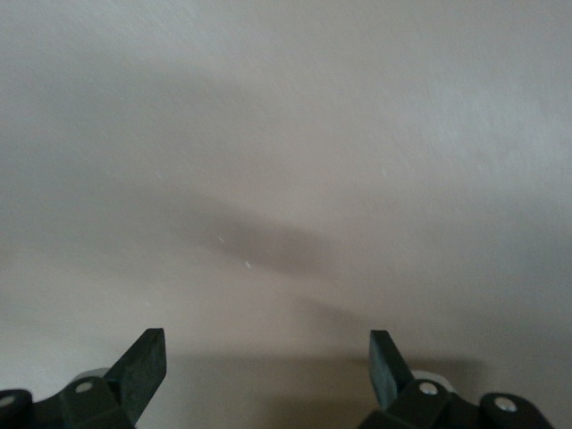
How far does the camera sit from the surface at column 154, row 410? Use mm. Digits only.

287

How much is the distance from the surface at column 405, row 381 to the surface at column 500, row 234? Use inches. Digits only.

6.0

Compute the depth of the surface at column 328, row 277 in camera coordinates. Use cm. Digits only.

24.0

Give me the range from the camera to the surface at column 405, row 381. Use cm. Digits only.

11.4

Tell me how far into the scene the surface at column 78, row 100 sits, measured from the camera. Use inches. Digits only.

8.6

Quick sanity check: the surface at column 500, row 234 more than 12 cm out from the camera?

Yes

